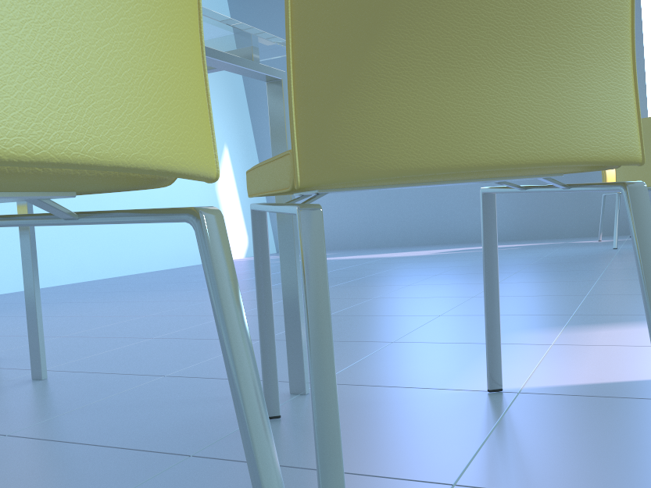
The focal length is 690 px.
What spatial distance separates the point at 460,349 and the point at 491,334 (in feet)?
1.25

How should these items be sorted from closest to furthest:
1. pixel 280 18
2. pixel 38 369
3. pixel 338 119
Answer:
pixel 338 119 → pixel 38 369 → pixel 280 18

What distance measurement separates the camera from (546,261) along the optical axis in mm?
3420

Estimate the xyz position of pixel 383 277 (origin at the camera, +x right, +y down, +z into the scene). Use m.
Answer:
(0.27, 0.16, 3.22)

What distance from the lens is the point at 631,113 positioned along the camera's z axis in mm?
705

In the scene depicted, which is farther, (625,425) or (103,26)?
(625,425)

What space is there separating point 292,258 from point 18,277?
3301 millimetres

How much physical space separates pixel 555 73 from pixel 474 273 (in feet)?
8.12

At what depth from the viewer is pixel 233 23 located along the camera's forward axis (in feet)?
3.18

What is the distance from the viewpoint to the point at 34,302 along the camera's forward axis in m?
1.45

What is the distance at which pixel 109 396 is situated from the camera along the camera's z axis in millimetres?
1276

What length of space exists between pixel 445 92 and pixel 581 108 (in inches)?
5.5

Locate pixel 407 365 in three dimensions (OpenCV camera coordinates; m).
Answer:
(0.16, 0.24, 1.36)

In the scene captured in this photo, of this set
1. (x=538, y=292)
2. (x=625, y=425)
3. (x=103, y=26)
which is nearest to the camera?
(x=103, y=26)

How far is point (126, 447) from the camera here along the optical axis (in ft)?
3.18

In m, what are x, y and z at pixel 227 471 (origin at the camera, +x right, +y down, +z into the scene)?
(-0.12, 0.28, 0.85)

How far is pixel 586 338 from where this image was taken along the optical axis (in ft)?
4.92

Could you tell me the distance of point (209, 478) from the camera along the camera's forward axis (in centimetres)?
83

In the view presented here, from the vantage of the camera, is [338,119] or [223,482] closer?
[338,119]

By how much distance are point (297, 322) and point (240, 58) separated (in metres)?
0.44

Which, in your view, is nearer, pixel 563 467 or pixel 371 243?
pixel 563 467

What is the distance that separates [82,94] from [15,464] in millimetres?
764

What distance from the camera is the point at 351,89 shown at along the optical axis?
0.64m
